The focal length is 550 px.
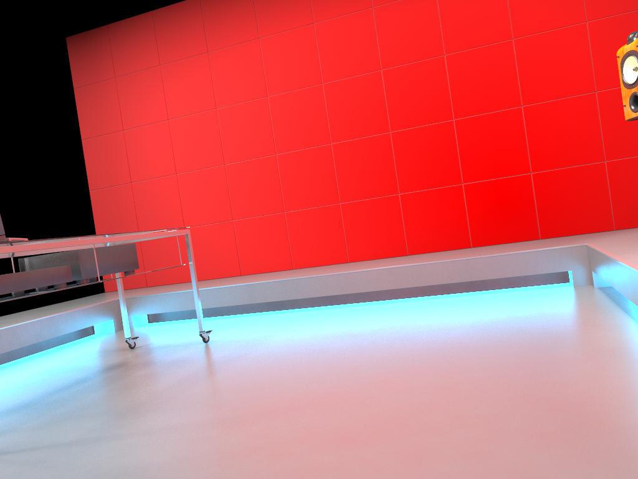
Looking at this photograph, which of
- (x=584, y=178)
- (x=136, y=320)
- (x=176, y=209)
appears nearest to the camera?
(x=584, y=178)

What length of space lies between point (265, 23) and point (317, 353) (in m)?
3.22

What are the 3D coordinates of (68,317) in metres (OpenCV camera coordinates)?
(-1.76, 0.55, 3.88)

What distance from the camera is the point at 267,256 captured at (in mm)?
4832

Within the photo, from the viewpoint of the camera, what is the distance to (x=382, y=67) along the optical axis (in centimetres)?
441

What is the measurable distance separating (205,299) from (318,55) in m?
2.19

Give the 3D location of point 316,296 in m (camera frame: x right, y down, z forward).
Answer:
(-0.02, 0.40, 3.86)

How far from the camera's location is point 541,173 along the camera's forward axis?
4091 millimetres

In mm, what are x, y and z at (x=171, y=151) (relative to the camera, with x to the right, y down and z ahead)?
(-1358, -803, 5069)

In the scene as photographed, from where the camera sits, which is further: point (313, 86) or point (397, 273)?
point (313, 86)

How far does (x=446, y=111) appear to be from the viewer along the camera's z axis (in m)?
4.28

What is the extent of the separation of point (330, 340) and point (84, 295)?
10.6 ft

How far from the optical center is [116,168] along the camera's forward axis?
527cm

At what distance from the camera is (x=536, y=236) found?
413 cm

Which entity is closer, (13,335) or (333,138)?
(13,335)

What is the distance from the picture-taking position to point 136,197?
5.22 m

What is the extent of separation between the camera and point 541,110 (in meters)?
4.07

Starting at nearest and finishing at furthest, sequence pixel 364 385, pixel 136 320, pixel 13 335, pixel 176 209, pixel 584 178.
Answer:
pixel 364 385
pixel 13 335
pixel 584 178
pixel 136 320
pixel 176 209

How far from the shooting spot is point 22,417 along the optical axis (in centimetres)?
220

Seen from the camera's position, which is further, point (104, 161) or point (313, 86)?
point (104, 161)

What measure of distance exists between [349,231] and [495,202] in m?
1.17

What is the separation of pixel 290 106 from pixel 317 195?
784mm

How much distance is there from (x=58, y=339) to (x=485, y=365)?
3.23 m
